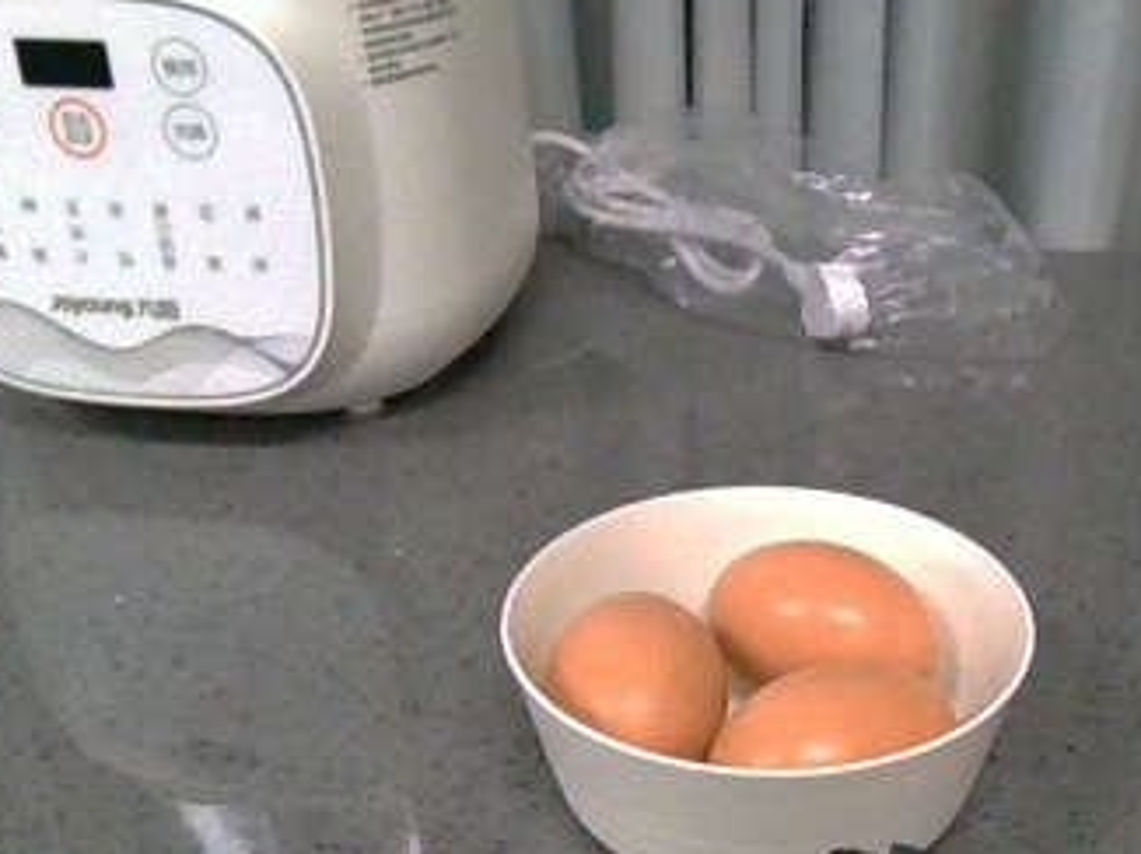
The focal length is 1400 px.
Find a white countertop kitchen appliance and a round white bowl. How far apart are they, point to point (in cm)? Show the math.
White countertop kitchen appliance: at (197, 120), depth ≈ 42.3 cm
Round white bowl: at (719, 831), depth ≈ 27.8 cm
Offset in the image plane ≈ 24.9 cm
Depth offset = 42.3 − 27.8 = 14.5 cm
Total distance = √(offset in the image plane² + depth offset²) = √(24.9² + 14.5²) = 28.8 cm
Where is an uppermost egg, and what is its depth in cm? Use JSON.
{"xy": [796, 603], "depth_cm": 33.4}
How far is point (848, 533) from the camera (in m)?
0.356
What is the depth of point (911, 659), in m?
0.329
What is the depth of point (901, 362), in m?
0.570
